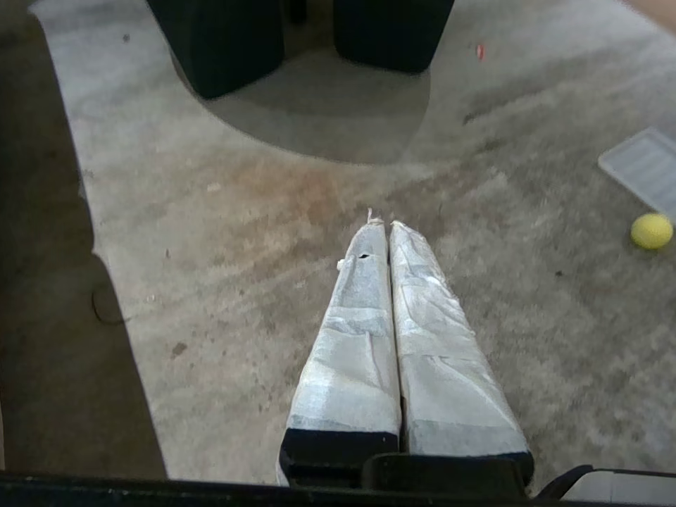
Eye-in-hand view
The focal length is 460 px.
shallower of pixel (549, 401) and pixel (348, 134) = Pixel (549, 401).
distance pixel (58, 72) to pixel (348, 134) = 74.5 centimeters.
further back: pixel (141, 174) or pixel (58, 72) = Pixel (58, 72).
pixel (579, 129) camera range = 101.8 centimeters.
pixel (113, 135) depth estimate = 100.7 centimeters.
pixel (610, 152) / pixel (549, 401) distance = 59.0 centimeters.
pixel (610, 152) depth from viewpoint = 97.8 centimeters.
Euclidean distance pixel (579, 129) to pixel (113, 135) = 103.9 centimeters.
